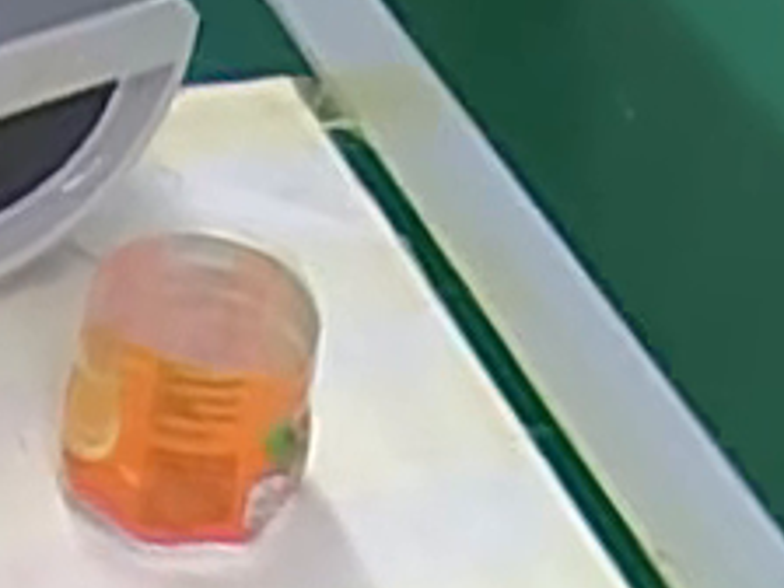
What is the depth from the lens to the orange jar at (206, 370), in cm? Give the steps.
Opposite edges: (188, 232), (188, 549)
Actual span parallel to the image plane ≈ 8.2 cm
Apparent span = 549 - 232 = 317 px
Focal length ≈ 2190 px
Distance from the camera = focal length · actual span / apparent span = 2190 · 8.2 / 317 = 56.6 cm
